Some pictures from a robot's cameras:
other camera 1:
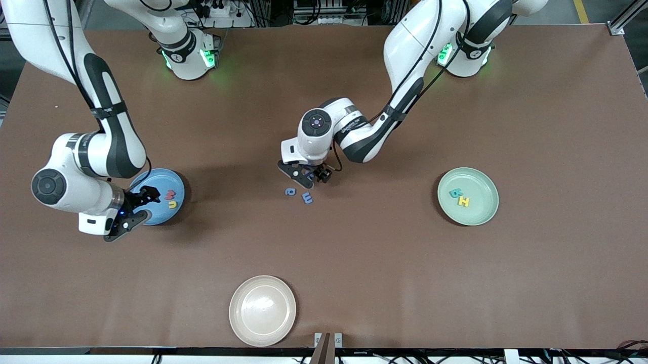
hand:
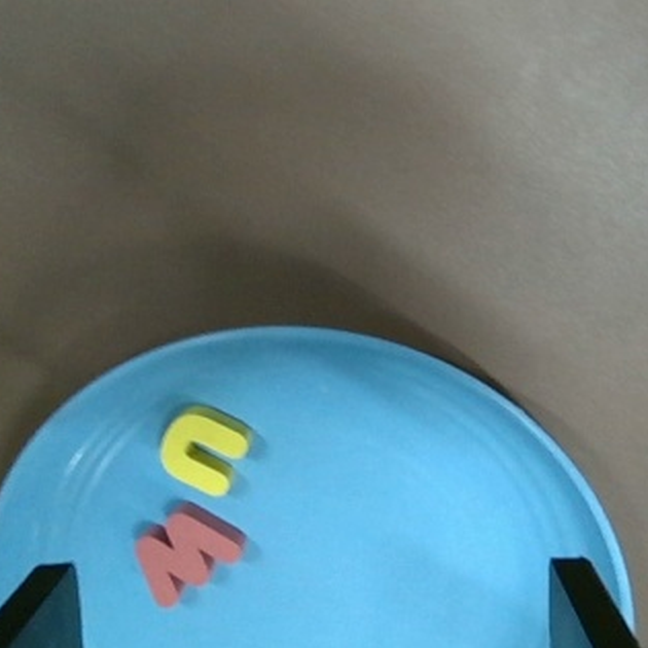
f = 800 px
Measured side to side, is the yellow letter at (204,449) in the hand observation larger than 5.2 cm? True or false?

False

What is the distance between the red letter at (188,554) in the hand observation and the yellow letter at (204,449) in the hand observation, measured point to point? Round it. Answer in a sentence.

A straight line from the red letter at (188,554) in the hand observation to the yellow letter at (204,449) in the hand observation would be 3 cm long.

